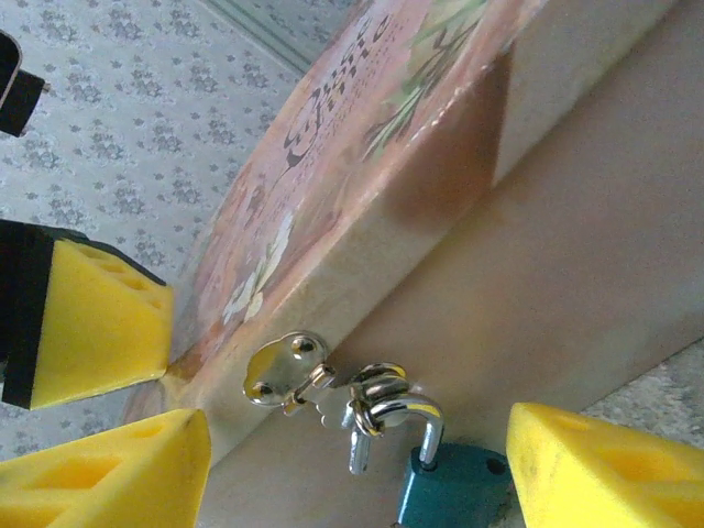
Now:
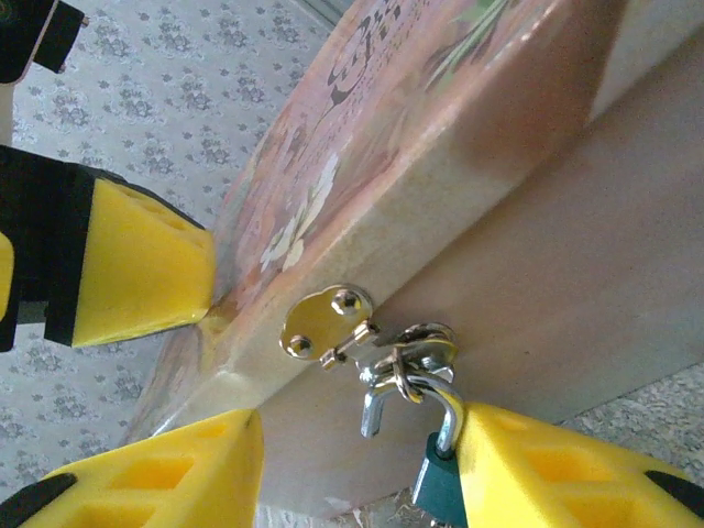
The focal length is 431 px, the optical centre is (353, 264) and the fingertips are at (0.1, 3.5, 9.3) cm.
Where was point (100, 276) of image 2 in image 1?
[58, 338]
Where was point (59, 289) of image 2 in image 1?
[18, 352]
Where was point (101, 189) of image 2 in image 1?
[61, 251]
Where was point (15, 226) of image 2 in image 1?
out of view
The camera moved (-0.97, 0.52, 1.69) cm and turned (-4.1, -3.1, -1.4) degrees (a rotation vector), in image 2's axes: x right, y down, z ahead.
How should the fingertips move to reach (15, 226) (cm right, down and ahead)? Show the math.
Match in image 1: out of view, so can't triangulate
Depth by eye: about 14.3 cm
Right of the camera: about -11.4 cm
Down from the camera: about -1.3 cm
From the fingertips = (right, down, depth) - fingertips = (-11.4, -1.3, 14.3) - (0.1, 3.5, 9.3) = (-11.5, -4.8, 5.0) cm
Between the fingers? no
